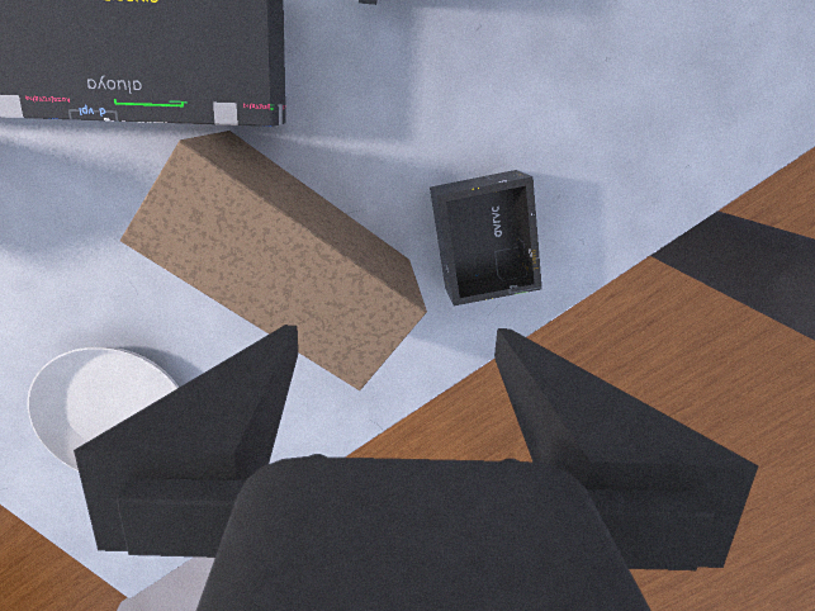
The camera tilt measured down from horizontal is 66 deg.
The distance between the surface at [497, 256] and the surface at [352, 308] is 5.1 in.
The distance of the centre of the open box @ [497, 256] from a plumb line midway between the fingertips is 2.8 in.
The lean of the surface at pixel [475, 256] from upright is 90 deg.
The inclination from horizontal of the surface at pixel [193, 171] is 0 deg.
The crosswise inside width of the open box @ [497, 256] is 1.9 in.
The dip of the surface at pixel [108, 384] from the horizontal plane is 0 deg.
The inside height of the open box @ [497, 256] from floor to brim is 1.1 in.
